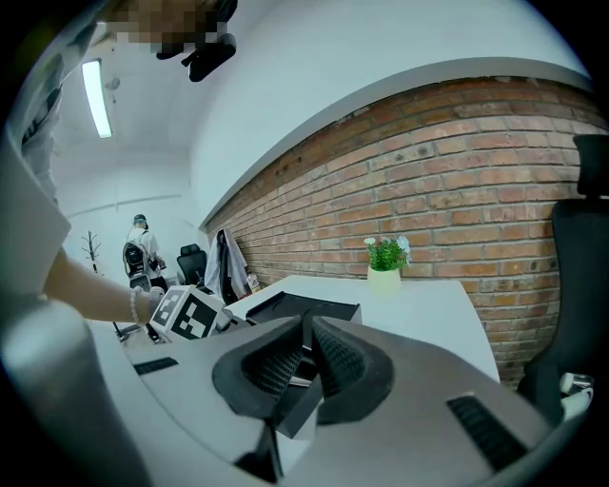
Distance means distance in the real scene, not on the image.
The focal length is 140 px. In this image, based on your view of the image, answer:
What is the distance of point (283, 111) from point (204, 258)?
106.81 inches

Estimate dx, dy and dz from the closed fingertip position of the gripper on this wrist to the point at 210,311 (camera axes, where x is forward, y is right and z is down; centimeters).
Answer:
(5.8, -12.5, 3.9)

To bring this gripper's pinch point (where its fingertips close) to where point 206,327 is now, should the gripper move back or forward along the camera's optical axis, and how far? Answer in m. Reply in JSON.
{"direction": "forward", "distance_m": 0.045}

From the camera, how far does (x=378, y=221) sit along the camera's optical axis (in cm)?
52.4

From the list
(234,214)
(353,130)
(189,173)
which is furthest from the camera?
(189,173)

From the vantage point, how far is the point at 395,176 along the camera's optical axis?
44.6cm

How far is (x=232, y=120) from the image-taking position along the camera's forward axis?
0.833 metres

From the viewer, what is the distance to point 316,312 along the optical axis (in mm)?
306

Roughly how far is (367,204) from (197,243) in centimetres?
300.5

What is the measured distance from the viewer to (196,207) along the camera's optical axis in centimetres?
209.5

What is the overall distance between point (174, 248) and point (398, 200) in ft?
10.543

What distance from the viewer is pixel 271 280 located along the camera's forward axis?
44.51 inches

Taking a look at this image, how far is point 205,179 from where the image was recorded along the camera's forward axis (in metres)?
1.477

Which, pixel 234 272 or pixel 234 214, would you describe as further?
pixel 234 214

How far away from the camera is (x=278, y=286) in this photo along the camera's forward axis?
72.0cm

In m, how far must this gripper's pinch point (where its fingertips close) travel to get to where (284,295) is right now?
0.339

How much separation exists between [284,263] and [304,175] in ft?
1.906

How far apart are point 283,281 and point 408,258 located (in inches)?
24.65

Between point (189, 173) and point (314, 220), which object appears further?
point (189, 173)

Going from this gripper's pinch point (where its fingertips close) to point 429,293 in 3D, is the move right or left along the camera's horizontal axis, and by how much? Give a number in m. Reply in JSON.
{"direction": "right", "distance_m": 0.400}

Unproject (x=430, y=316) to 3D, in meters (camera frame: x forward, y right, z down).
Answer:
(0.274, 0.315, 0.184)

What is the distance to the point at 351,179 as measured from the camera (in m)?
0.559

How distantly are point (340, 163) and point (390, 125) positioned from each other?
25.8 cm

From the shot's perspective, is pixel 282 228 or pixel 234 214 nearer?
pixel 282 228

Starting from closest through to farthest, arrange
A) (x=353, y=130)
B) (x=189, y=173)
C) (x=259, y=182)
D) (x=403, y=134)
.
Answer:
(x=403, y=134)
(x=353, y=130)
(x=259, y=182)
(x=189, y=173)

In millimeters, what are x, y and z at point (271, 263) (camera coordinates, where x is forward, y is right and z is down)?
(1075, -273, 152)

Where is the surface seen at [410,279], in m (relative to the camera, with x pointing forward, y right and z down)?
(0.480, 0.403, 0.136)
